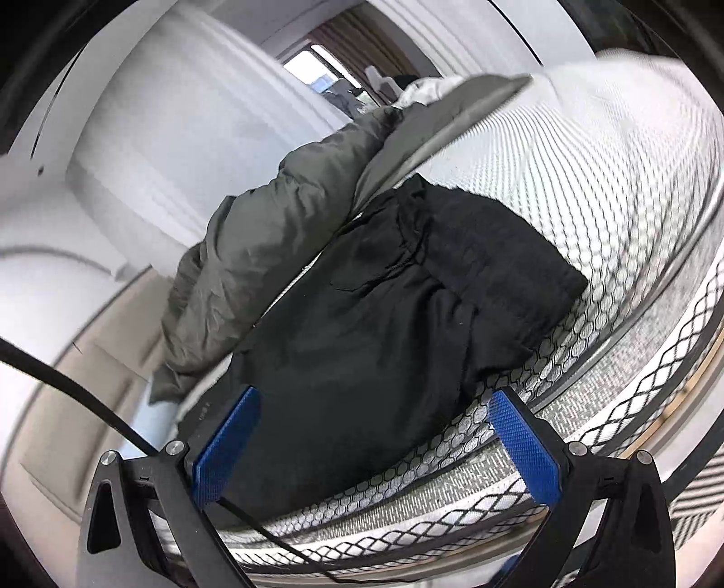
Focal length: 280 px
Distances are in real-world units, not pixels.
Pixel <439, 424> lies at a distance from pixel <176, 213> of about 85.1in.
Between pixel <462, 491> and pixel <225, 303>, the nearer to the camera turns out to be pixel <462, 491>.
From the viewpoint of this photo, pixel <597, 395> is 4.1in away.
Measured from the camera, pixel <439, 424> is 5.5in away.
